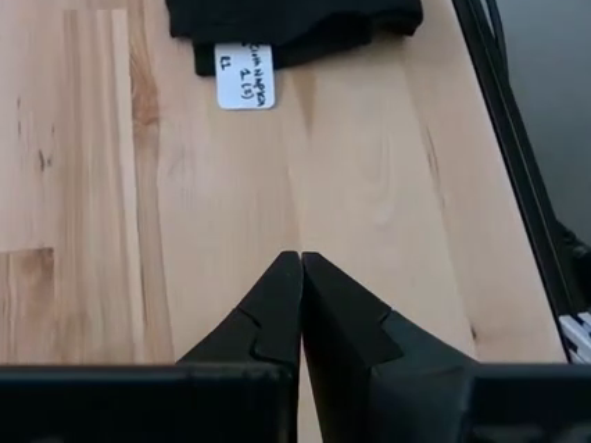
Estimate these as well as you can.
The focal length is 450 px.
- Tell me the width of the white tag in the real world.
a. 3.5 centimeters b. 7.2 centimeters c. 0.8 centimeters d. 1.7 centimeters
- a
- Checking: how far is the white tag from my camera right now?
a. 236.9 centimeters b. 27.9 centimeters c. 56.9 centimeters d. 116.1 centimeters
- b
